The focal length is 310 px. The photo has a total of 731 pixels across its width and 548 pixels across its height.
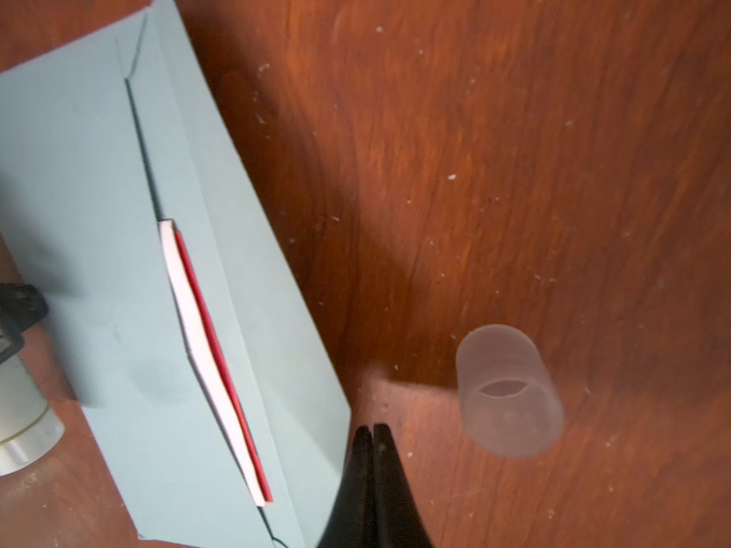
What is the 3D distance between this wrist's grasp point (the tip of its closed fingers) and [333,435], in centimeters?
3.5

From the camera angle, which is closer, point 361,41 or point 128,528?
point 361,41

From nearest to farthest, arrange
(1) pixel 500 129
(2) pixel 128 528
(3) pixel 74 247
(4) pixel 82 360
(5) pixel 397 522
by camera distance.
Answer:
(5) pixel 397 522, (1) pixel 500 129, (3) pixel 74 247, (4) pixel 82 360, (2) pixel 128 528

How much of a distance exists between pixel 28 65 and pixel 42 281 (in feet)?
0.267

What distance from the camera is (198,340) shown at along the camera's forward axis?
12.5 centimetres

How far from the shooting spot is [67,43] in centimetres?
10.5

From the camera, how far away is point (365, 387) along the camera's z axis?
4.62 inches

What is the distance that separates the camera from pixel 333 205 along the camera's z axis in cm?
9.9

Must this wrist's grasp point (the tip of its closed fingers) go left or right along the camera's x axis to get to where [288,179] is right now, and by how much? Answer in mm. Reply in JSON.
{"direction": "left", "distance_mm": 26}

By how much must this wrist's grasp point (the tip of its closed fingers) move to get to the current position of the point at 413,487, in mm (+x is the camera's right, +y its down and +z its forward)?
(18, 32, 31)

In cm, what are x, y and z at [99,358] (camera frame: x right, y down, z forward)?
(-12.2, 3.6, 14.4)

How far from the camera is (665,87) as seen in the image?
0.071m

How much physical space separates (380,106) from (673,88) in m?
0.071

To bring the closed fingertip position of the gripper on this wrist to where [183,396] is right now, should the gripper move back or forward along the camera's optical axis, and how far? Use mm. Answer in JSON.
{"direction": "forward", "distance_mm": 42}

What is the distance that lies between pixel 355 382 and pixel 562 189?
0.297 ft

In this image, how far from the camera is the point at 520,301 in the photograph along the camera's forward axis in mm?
94

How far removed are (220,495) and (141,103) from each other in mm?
161

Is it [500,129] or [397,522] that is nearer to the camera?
[397,522]

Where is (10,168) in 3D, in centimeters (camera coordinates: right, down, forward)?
(-14.3, -4.0, 12.6)

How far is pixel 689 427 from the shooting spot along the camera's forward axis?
0.093 m

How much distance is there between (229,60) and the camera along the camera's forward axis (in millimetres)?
94

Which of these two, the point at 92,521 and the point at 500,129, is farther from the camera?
the point at 92,521

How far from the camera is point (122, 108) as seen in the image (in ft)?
0.347

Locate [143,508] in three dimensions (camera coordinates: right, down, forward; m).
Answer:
(-0.122, 0.121, 0.175)

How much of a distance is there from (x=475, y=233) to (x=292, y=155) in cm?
6.1

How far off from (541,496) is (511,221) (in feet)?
0.316

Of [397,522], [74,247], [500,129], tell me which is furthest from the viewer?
[74,247]
